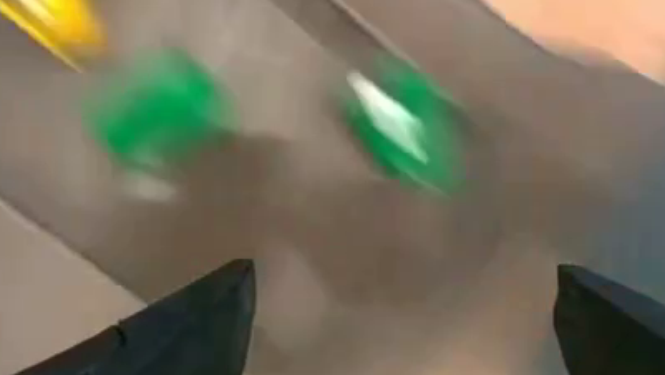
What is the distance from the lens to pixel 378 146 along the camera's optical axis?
18.2 cm

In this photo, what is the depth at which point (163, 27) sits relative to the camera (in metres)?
0.180

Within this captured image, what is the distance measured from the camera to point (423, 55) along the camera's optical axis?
195 mm

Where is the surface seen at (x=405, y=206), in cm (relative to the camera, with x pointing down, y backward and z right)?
(0.7, -19.4, 2.6)

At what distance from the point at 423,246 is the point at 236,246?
0.219 feet

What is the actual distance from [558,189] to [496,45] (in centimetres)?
6.0

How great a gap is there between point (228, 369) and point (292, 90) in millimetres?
116

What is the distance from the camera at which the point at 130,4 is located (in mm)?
178

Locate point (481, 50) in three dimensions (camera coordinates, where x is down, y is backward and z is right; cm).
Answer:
(-5.1, -19.8, 5.6)

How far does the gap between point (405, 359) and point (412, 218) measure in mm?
51

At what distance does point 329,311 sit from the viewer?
0.189m

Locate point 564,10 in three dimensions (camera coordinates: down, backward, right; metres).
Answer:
(-0.068, -0.204, 0.090)

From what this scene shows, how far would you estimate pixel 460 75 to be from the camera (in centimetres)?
19.7

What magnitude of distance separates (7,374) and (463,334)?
0.505 feet

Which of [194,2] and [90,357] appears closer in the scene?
[90,357]

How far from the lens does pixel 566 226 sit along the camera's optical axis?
0.204 meters

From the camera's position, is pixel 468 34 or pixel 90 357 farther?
pixel 468 34

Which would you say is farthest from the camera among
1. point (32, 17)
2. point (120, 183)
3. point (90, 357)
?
point (120, 183)

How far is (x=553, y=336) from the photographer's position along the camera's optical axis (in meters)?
0.203

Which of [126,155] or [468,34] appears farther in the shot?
[468,34]

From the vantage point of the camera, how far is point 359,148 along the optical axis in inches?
7.51

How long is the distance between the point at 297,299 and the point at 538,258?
9.3 centimetres

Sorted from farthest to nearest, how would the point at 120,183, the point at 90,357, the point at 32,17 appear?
the point at 120,183 > the point at 32,17 > the point at 90,357
